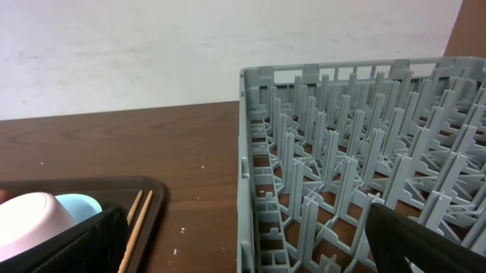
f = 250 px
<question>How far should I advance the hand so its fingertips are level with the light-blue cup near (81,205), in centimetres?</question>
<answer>about 14.3 centimetres</answer>
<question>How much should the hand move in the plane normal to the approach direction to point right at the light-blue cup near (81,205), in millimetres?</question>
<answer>left 179 millimetres; down 114 millimetres</answer>
